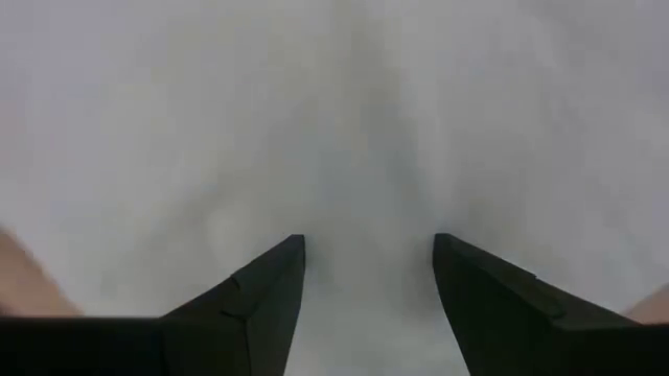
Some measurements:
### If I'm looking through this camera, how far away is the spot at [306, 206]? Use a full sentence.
Looking through the camera, the spot at [306, 206] is about 11 centimetres away.

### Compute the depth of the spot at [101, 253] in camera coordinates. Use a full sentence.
In this image, the depth of the spot at [101, 253] is roughly 12 centimetres.

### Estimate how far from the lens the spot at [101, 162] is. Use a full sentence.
The distance between the lens and the spot at [101, 162] is 11 centimetres.

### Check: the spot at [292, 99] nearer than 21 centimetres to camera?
yes

